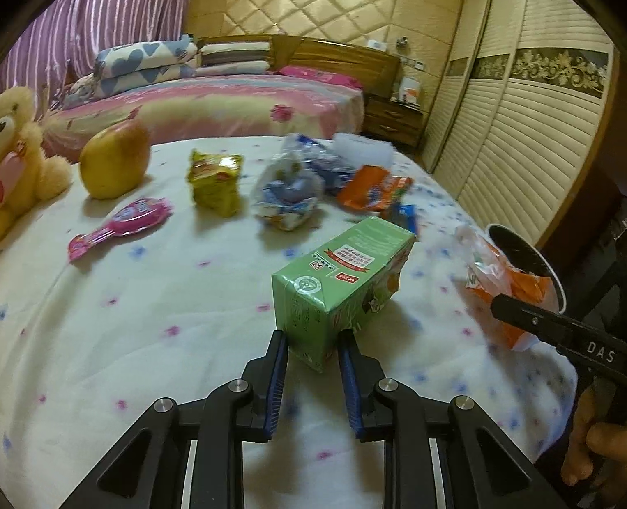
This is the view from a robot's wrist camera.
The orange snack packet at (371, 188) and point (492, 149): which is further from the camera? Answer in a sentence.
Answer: When the orange snack packet at (371, 188) and point (492, 149) are compared by camera distance, the farther is point (492, 149).
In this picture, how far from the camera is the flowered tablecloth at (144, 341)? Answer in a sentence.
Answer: Measured from the camera, the flowered tablecloth at (144, 341) is 13.0 cm away.
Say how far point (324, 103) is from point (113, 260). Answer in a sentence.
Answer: Taking depth into account, point (324, 103) and point (113, 260) are 78.4 cm apart.
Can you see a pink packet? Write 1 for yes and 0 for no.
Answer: 1
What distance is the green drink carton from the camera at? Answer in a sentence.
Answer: The distance between the lens and the green drink carton is 10.9 cm.
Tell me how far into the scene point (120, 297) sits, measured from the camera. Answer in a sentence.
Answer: Looking through the camera, point (120, 297) is about 14.6 cm away.
